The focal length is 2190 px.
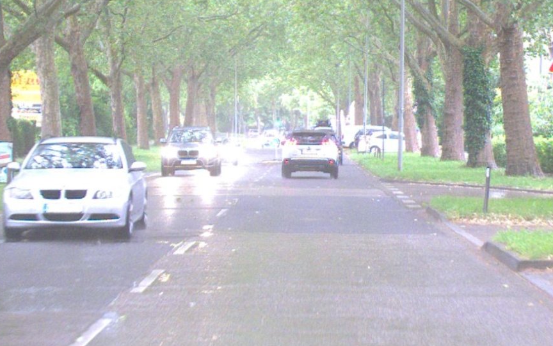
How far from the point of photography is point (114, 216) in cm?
3067

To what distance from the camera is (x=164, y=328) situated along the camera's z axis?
53.5 ft

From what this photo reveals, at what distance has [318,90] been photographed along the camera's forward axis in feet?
79.6

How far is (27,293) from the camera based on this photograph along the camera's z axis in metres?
19.7

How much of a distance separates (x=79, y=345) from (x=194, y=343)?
833mm

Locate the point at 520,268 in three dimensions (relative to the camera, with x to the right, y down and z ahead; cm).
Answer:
(266, 104, 2392)

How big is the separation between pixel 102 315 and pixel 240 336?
6.57 feet

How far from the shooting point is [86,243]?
91.4 feet

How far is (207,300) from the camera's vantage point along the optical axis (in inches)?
742

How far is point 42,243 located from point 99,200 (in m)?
3.00

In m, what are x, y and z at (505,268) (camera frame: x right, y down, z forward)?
(2.51, 1.04, 23.98)

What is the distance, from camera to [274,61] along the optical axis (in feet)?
79.6

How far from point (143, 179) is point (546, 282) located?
1054cm

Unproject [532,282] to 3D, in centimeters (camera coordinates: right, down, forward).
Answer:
(252, 107, 2153)

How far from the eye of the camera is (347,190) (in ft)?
79.6

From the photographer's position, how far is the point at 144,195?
30901mm
